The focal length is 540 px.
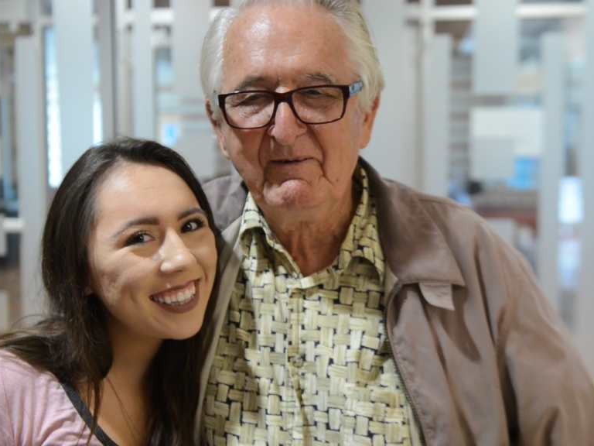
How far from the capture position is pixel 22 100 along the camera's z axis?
90.3 inches

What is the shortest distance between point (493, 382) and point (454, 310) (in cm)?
17

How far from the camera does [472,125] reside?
220 centimetres

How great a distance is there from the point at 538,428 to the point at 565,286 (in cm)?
124

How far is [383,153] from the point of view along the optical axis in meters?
2.23

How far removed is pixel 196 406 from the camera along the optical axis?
1.26 meters

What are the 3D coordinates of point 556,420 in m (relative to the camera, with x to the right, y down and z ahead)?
(0.56, 0.43, 1.20)

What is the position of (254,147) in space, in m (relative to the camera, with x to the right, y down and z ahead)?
(-0.10, -0.17, 1.20)

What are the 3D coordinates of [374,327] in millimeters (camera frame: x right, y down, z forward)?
(178, 241, 1259)

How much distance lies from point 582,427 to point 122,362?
3.36ft

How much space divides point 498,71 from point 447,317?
1293mm

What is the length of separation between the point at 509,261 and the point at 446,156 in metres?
1.01

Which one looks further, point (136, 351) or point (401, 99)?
point (401, 99)

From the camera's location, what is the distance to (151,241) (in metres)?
1.08

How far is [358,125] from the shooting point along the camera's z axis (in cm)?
127

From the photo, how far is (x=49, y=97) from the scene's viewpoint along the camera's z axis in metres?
2.32

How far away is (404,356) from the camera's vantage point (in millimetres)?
1201

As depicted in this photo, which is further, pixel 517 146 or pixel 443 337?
pixel 517 146

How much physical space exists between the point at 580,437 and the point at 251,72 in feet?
3.52

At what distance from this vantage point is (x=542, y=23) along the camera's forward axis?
85.7 inches

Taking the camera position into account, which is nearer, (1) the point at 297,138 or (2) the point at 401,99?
(1) the point at 297,138
